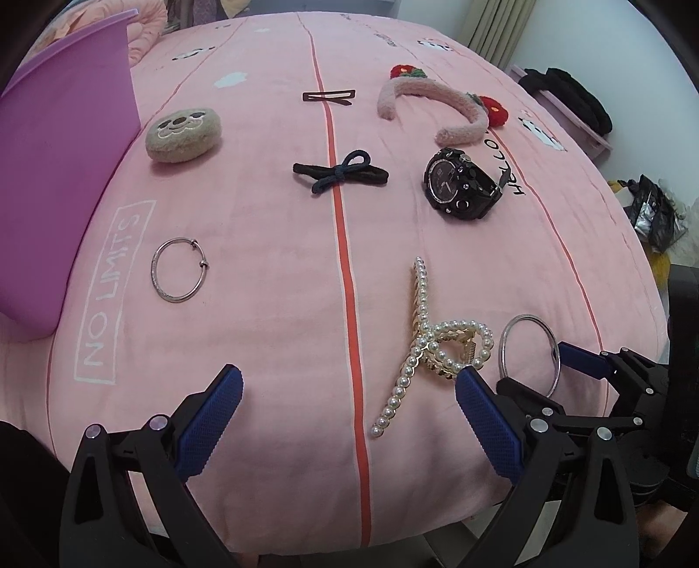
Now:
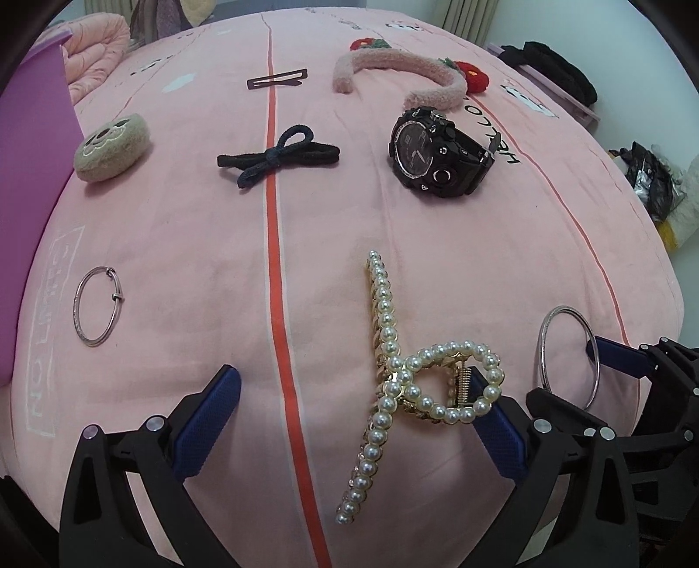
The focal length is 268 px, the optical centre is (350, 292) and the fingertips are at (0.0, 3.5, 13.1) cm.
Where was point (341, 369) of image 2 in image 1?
[389, 330]
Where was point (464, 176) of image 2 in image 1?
[478, 205]
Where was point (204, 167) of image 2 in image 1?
[277, 170]
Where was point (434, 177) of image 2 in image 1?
[456, 204]
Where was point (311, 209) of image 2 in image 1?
[368, 217]
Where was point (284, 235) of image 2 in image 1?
[349, 235]
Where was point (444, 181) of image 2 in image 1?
[463, 208]
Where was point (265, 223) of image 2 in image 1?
[334, 224]
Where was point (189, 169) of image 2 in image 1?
[262, 170]
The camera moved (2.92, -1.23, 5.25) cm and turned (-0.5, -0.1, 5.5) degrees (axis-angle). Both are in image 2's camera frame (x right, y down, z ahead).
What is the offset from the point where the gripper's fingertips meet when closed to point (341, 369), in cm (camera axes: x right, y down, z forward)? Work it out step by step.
Match in image 1: (389, 330)
Lens distortion: small
With the camera's turn undone = (389, 330) rotated by (0.5, 0.1, -5.5) degrees = (393, 324)
Parallax in x = 393 - 341 = 52 px
Pixels from centre = 393 - 350 = 43 px
Depth = (focal length * move right - pixels from centre * move ahead) / parallax = (268 * 2.92 - 43 * 5.25) / 52 = (782.56 - 225.75) / 52 = 556.81 / 52 = 10.7 cm
Right of the camera = (x - centre x) * depth / focal length = (341 - 350) * 10.7 / 268 = -0.4 cm
Down from the camera = (y - centre y) * depth / focal length = (369 - 292) * 10.7 / 268 = 3.1 cm
From the fingertips = (right, down, depth) - fingertips = (-0.4, 3.1, 10.7) - (0.0, 3.5, 13.1) = (-0.4, -0.4, -2.4) cm
Between the fingers? yes
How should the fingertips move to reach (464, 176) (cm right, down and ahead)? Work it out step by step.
Match in image 1: (478, 205)
Lens distortion: significant, but it mostly cancels in the depth
With the camera's turn undone = (478, 205) rotated by (0.5, 0.1, -5.5) degrees = (470, 190)
Parallax in y = 190 - 176 = 14 px
Pixels from centre = 190 - 292 = -102 px
Depth = (focal length * move down - pixels from centre * move ahead) / parallax = (268 * (-1.23) - (-102) * 5.25) / 14 = (-329.64 - (-535.5)) / 14 = 205.86 / 14 = 14.7 cm
Right of the camera ~ 7.2 cm
Down from the camera ~ -7.3 cm
From the fingertips = (right, down, depth) - fingertips = (7.2, -7.3, 14.7) - (0.0, 3.5, 13.1) = (7.2, -10.8, 1.6) cm
Between the fingers? no
